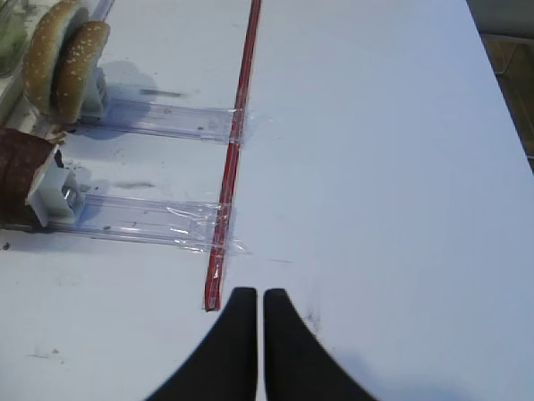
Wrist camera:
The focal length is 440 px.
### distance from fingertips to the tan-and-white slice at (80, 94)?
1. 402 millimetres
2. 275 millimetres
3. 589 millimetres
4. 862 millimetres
2

